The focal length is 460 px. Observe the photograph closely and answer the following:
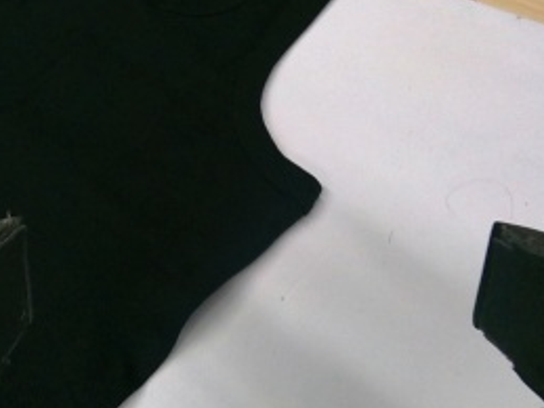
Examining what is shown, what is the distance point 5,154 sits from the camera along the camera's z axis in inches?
9.62

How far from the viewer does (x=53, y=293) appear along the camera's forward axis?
20.4 centimetres

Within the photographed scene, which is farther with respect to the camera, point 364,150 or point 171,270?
point 364,150

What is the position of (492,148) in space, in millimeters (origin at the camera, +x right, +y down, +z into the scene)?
(115, -30, 259)

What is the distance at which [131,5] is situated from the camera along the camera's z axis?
1.025 ft

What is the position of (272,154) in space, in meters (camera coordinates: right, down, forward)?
(-0.001, -0.027, 0.250)

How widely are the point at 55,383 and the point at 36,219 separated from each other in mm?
85

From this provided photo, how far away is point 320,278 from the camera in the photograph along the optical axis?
0.717 ft

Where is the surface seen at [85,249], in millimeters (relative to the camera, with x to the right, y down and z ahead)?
(-93, 23, 217)

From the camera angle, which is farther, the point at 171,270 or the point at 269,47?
the point at 269,47

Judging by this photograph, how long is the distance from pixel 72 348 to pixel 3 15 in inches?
10.14

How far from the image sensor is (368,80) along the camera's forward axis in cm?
28.4

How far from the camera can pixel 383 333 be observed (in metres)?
0.206

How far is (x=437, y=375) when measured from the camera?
19.7 cm

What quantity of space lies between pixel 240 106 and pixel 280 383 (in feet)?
0.504

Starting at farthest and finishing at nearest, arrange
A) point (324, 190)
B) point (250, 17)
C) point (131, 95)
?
point (250, 17) > point (131, 95) > point (324, 190)

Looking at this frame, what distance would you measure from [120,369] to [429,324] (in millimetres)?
134

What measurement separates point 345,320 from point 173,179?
111 millimetres

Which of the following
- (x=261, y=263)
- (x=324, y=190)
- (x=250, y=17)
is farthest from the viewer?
(x=250, y=17)

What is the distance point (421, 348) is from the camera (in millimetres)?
203

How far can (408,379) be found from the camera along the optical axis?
0.196 m

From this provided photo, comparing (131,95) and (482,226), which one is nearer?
(482,226)

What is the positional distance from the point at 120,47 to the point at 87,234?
0.139 meters
